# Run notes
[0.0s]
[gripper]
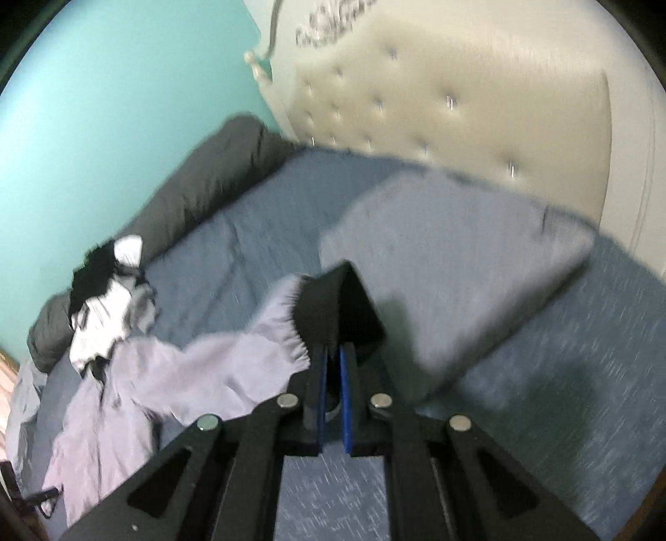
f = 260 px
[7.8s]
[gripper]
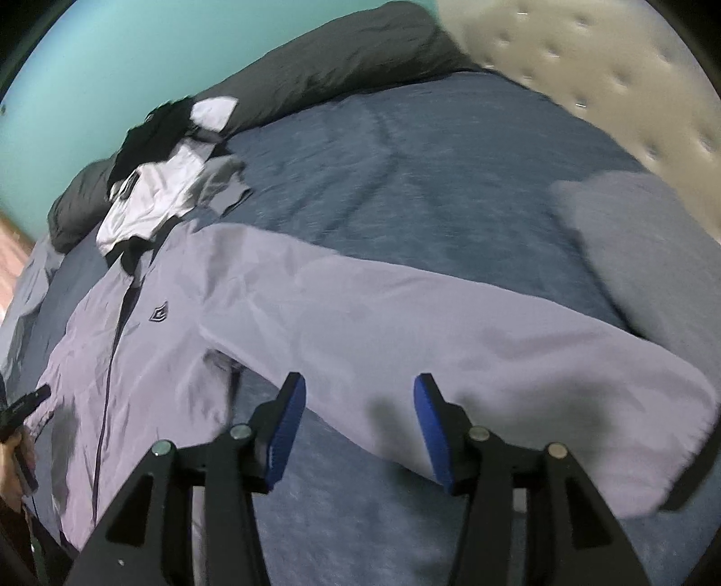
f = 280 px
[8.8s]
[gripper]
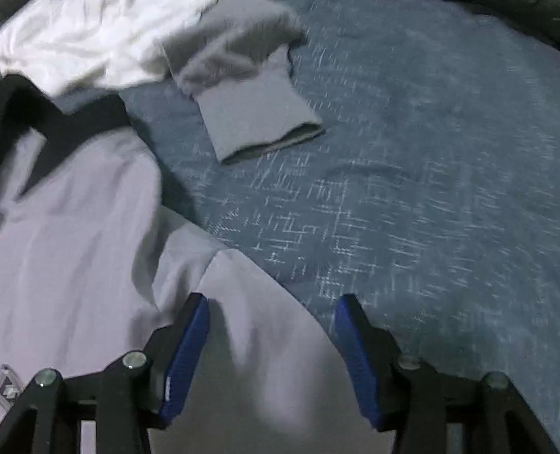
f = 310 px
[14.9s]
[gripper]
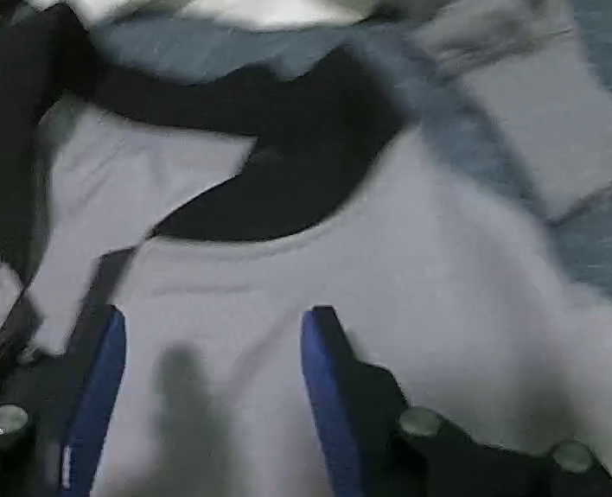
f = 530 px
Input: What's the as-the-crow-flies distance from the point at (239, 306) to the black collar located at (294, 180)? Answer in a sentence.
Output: My estimate is 4.7 cm.
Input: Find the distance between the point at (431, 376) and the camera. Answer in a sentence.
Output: It's 14.9 cm away.
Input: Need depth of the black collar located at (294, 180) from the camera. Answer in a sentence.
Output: It's 17.8 cm away.
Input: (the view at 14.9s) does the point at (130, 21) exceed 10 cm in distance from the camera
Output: Yes.
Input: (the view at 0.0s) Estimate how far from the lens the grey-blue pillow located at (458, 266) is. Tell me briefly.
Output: Around 20.5 cm.
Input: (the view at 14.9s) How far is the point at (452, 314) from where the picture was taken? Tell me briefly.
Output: About 15.5 cm.
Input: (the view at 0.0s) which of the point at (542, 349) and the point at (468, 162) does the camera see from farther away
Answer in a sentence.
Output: I think the point at (468, 162).
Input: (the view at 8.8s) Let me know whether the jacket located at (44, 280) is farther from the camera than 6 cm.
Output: Yes.
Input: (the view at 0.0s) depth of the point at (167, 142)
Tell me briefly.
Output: 85.3 cm from the camera.
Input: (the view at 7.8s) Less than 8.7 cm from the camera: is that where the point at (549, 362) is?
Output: No.
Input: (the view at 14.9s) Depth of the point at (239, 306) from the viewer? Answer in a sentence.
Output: It's roughly 16.1 cm from the lens.
